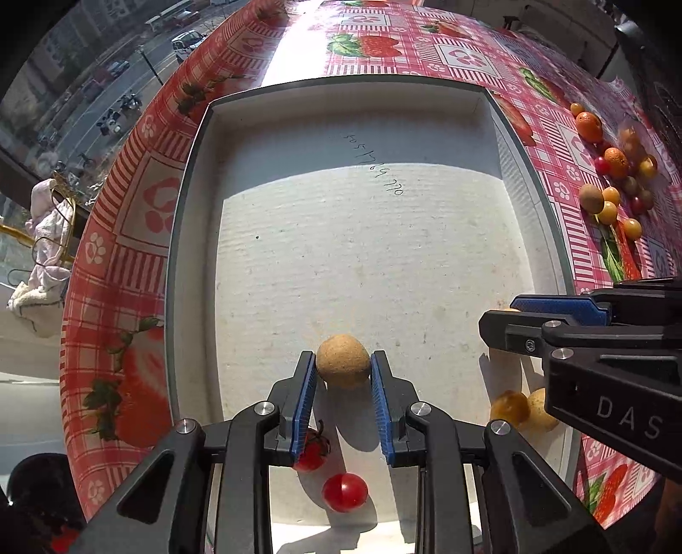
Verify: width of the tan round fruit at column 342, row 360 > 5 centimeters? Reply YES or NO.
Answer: NO
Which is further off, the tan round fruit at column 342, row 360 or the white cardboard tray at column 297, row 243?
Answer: That's the white cardboard tray.
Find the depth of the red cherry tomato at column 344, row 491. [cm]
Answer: It's roughly 10.0 centimeters from the lens.
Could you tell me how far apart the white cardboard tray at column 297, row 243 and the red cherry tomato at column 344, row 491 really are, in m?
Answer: Around 0.133 meters, point to point.
